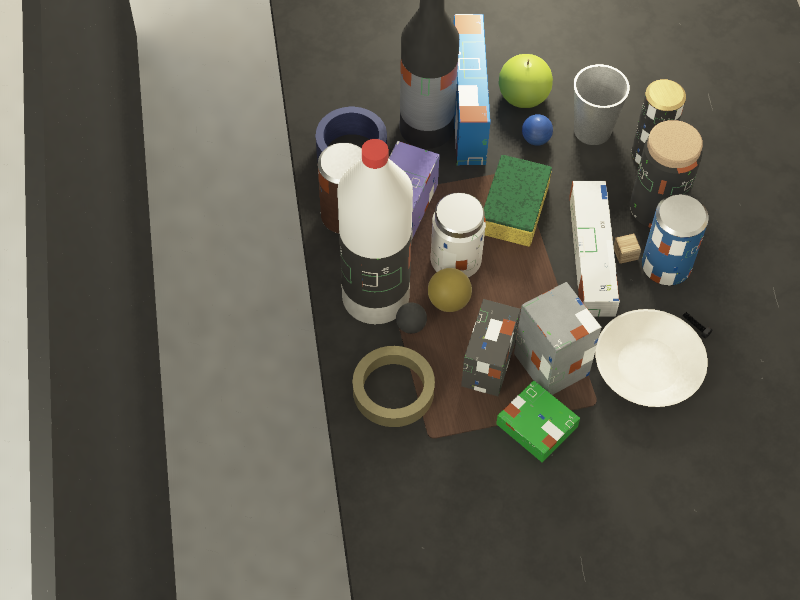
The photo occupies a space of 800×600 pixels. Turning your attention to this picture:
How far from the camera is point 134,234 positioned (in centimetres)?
233.4

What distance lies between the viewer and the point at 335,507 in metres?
2.383

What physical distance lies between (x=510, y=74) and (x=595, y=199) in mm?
224

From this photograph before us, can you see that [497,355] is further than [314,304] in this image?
No

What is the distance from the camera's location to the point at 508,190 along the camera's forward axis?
1.907m

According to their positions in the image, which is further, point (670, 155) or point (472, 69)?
point (472, 69)

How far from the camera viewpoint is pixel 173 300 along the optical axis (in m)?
2.589

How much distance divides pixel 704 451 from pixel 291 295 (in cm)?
103.3

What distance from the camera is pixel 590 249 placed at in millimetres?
1866

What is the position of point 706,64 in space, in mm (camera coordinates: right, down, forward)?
(446, -342, 2082)

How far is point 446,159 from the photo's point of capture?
1.987 m

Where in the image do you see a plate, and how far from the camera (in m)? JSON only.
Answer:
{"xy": [651, 358], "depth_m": 1.821}

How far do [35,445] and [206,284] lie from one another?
1.333 m

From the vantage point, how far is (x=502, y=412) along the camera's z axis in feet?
5.743

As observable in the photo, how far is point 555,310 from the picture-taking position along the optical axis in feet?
5.629

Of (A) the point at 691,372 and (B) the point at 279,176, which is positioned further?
(B) the point at 279,176

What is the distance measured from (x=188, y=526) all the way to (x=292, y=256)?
55.4 centimetres

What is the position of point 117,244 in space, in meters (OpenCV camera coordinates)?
(-0.405, -0.080, 2.051)
